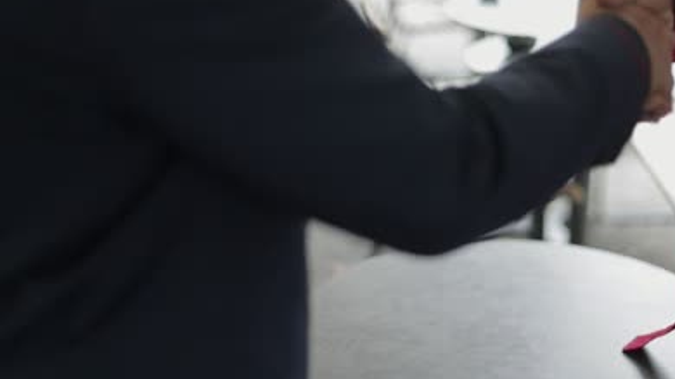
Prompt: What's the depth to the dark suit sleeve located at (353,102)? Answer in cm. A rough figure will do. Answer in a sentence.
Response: It's 119 cm away.

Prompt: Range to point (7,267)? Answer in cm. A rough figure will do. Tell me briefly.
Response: 123 cm or so.

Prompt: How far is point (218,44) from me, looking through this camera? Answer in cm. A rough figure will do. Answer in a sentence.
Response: I'd say 115 cm.

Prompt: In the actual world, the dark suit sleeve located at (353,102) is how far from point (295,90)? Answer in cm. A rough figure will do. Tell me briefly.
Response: Around 5 cm, point to point.

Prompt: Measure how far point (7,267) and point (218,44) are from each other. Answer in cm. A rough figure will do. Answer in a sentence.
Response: It's about 27 cm.

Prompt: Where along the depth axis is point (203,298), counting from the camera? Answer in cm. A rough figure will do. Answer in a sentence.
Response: Its depth is about 128 cm.

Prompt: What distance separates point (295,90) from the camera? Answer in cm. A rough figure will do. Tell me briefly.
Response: 117 cm, roughly.

